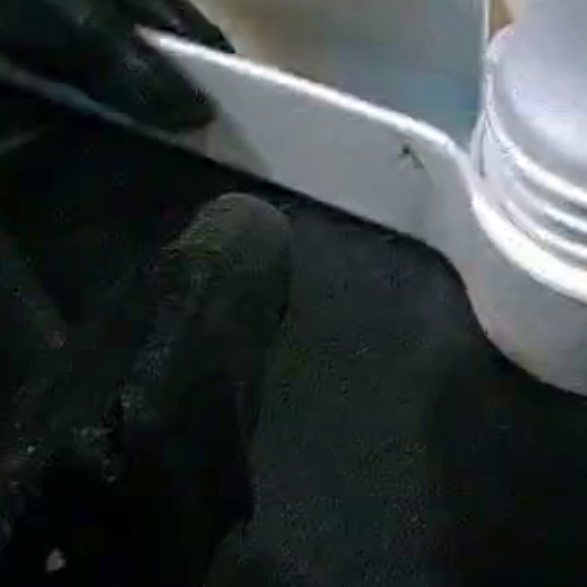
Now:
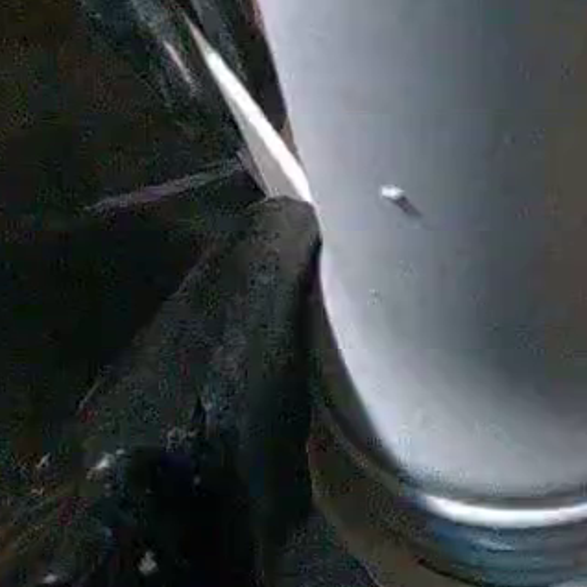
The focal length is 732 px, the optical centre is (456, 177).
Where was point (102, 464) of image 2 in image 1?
on the gripper
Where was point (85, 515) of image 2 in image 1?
on the gripper
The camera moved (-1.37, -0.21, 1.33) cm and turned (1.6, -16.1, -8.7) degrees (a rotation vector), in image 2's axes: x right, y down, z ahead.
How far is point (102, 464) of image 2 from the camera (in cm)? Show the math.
Same point in image 1: it moves with the camera, so can't triangulate
Estimated depth ≈ 5.7 cm
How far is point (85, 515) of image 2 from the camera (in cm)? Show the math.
Same point in image 1: it moves with the camera, so can't triangulate
Estimated depth ≈ 5.3 cm
